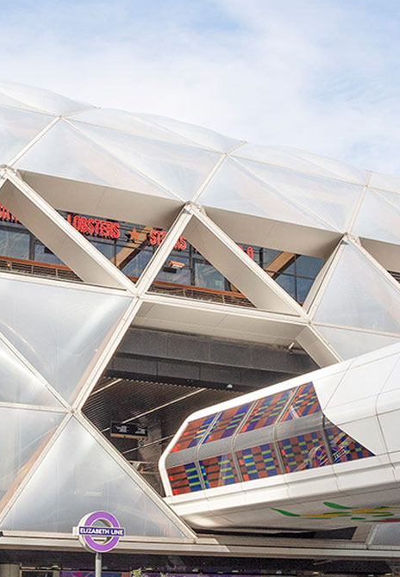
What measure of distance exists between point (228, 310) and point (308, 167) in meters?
6.54

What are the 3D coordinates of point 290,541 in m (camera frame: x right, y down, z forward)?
(2.50, 6.95, 28.46)

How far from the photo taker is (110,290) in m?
27.1

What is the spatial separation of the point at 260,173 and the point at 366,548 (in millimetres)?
11096

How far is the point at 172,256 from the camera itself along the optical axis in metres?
34.0

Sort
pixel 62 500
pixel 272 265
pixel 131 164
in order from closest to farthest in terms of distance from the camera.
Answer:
pixel 62 500 < pixel 131 164 < pixel 272 265

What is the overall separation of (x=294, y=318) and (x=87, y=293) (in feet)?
18.8

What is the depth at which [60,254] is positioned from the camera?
2853 cm

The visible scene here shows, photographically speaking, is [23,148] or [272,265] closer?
[23,148]

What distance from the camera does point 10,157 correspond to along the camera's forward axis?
2725cm

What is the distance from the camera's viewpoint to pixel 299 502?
23573mm

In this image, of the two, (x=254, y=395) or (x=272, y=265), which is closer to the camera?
(x=254, y=395)

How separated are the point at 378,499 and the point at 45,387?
849cm

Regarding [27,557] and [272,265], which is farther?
[272,265]

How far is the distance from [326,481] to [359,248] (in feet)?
34.9

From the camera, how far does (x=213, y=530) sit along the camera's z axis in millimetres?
27272

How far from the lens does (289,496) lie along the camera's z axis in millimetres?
23236

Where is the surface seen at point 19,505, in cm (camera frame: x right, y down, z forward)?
(-412, 497, 2384)

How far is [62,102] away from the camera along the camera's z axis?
3054cm

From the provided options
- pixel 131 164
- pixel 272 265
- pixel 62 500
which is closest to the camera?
pixel 62 500

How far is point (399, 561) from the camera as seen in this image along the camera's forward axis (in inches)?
1152

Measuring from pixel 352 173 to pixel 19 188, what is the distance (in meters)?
11.4

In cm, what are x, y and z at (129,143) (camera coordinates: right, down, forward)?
(-192, -396, 2940)
